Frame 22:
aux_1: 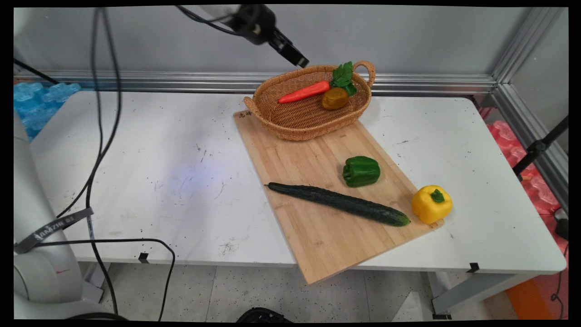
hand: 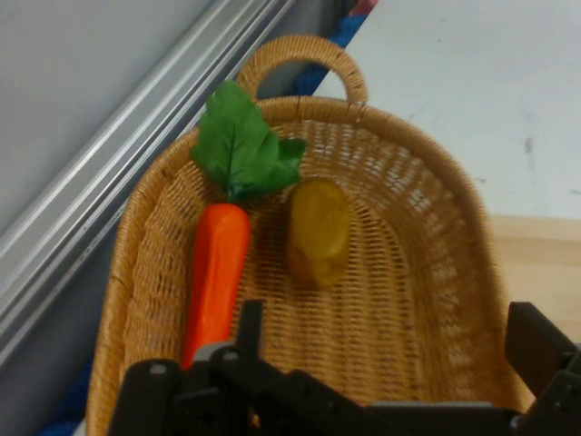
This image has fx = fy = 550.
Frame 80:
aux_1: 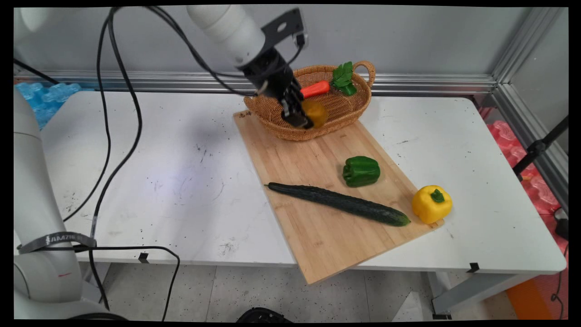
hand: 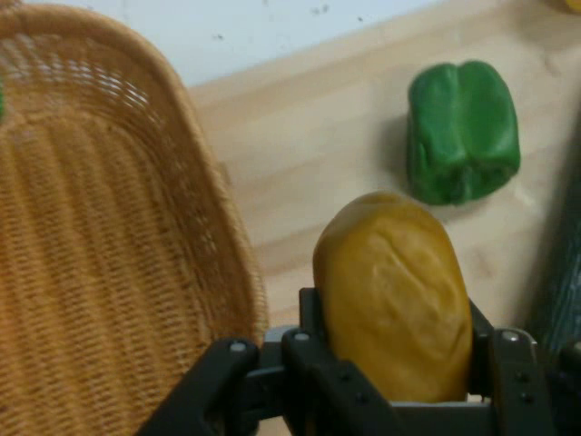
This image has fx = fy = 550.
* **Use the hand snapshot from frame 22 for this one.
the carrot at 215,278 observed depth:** 40.7 cm.
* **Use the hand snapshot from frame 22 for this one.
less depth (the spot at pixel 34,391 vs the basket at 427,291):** The basket at 427,291.
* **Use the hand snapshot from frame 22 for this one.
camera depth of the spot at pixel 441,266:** 42.6 cm.
